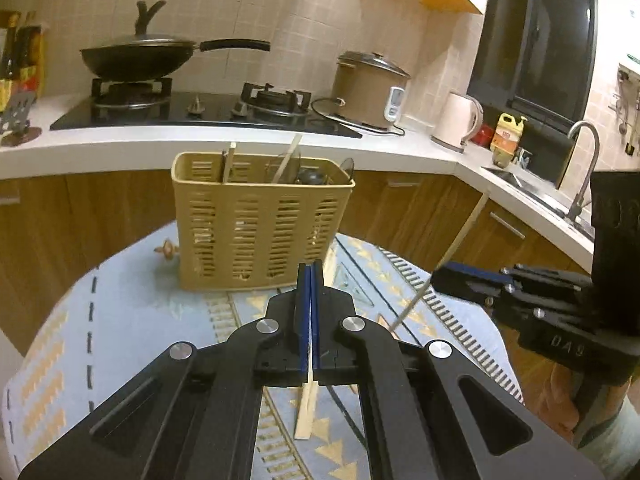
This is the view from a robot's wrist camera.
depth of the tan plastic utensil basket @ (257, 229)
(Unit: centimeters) 27.2
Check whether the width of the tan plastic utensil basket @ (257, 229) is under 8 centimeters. Nope
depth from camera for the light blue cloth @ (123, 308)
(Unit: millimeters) 236
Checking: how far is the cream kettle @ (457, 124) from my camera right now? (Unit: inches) 39.0
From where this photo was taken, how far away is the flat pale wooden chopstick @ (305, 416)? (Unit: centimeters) 19.3
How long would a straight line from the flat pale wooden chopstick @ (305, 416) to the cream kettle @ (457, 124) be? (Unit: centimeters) 112.7
